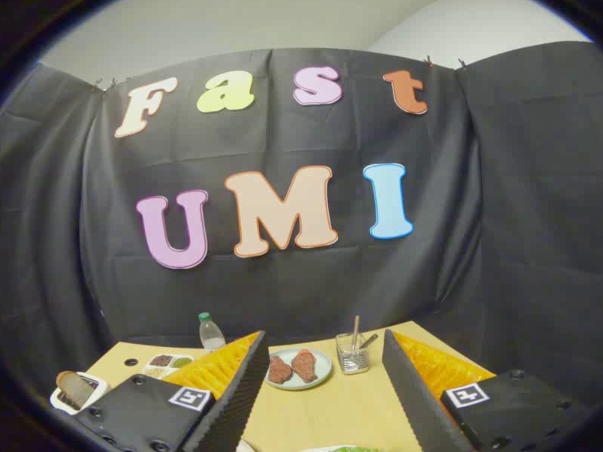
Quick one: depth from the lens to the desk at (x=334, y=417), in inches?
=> ~14 inches.
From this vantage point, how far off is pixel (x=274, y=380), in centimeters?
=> ~51 centimeters.
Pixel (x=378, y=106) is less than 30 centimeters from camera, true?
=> No.
